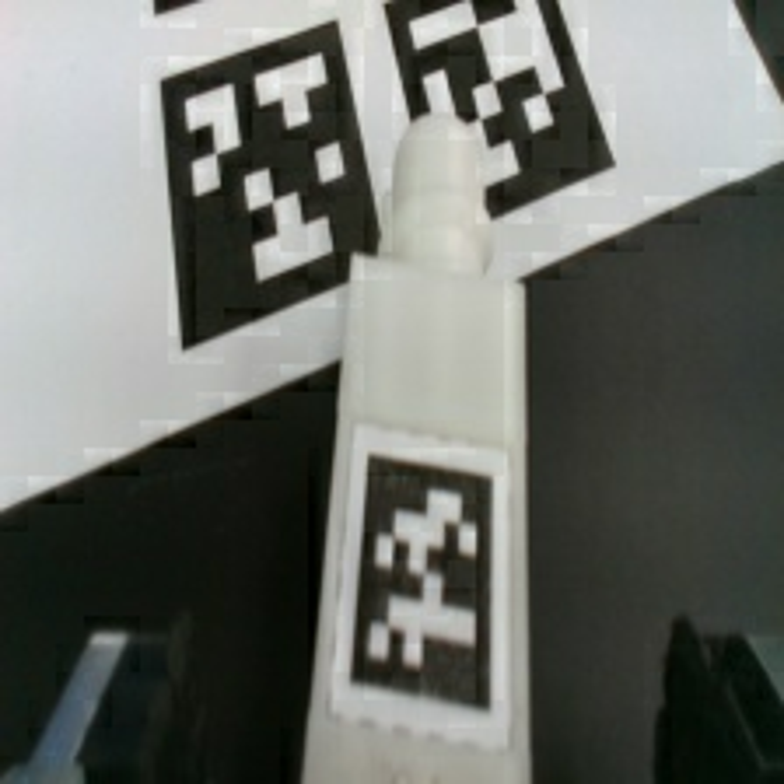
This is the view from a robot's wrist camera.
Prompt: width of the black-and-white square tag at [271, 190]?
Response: 48 millimeters

